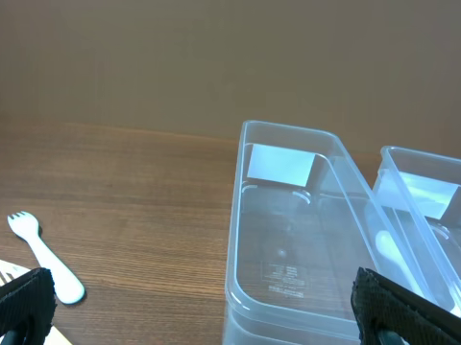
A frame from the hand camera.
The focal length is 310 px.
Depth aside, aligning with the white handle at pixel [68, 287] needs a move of 4.9 in left and 5.7 in down.
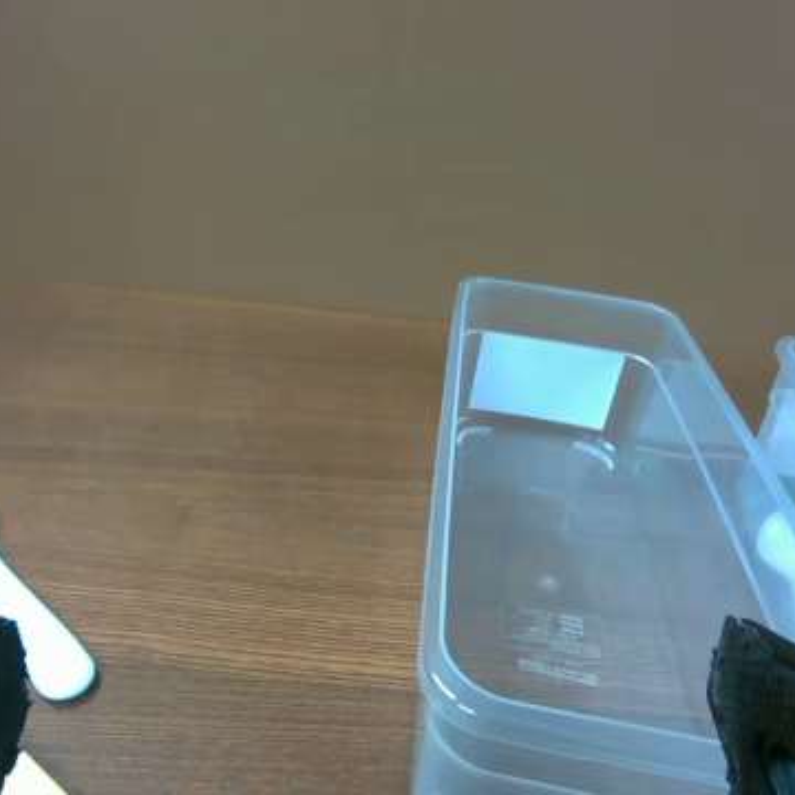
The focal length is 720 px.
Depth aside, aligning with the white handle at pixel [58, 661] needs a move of 4.9 in left and 5.7 in down.
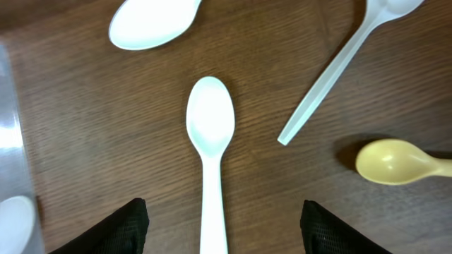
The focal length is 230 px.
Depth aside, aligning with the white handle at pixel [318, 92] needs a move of 2.6 in right and 1.0 in up.
